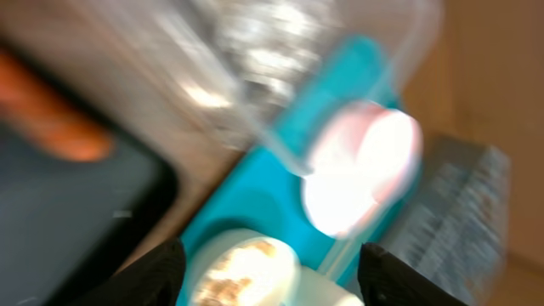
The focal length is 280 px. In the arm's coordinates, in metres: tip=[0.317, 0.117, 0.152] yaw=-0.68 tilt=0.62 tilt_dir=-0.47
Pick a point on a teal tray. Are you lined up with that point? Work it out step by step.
Teal tray: at (253, 203)
Spot straight below the gripper: (154, 138)
Gap right in the picture ≈ 0.094 m
Gap up in the picture ≈ -0.090 m
Picture right, in the arm's axes = (cos(yaw), sin(yaw)) = (cos(-0.68), sin(-0.68)) = (0.778, -0.629)
Picture up, in the arm's axes = (-sin(yaw), cos(yaw)) = (0.629, 0.778)
Move = gap right × picture right + gap up × picture up = 0.094 × (0.778, -0.629) + (-0.090) × (0.629, 0.778) = (0.017, -0.129) m
Goal = tip + move = (0.317, 0.117) + (0.017, -0.129) = (0.334, -0.012) m
Length of the move = √(0.017² + (-0.129)²) = 0.130 m
Lined up (within 0.02 m)? 0.130 ≥ 0.02, so no
